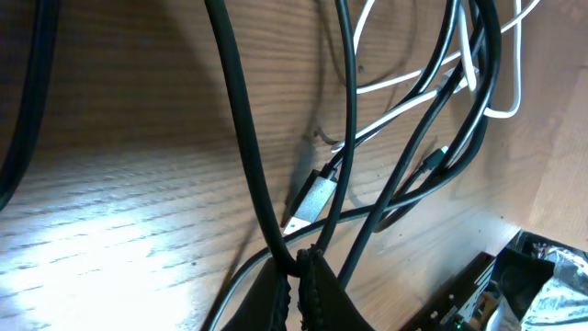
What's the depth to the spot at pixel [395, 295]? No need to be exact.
Close to 0.31 m.
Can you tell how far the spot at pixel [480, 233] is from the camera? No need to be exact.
Looks like 0.47 m.
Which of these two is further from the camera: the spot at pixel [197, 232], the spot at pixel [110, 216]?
The spot at pixel [197, 232], by depth.
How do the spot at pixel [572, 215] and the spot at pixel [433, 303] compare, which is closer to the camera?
Should be the spot at pixel [433, 303].
